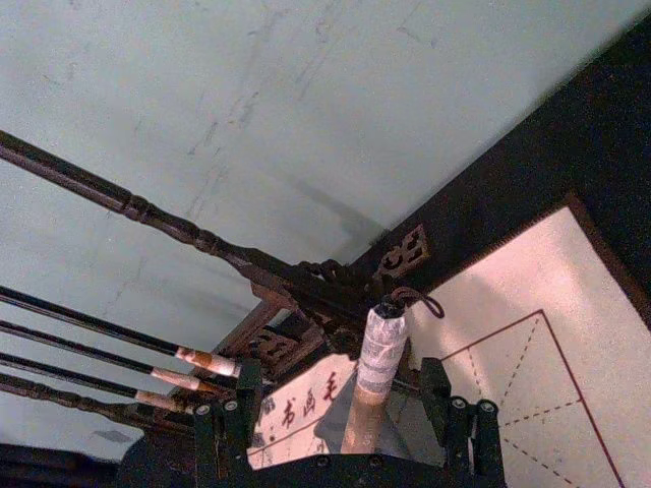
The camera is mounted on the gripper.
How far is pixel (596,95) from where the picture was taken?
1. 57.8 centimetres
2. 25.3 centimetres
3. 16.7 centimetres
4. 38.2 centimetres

2. 25.3 centimetres

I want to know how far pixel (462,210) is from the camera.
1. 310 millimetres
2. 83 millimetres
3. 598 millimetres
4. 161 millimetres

1. 310 millimetres

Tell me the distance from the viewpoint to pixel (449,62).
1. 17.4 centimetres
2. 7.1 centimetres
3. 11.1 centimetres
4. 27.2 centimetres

4. 27.2 centimetres

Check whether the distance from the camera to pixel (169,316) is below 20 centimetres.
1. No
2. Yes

1. No

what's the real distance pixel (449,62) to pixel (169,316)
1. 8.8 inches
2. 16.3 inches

2. 16.3 inches

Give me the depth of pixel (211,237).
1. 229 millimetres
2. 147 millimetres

1. 229 millimetres

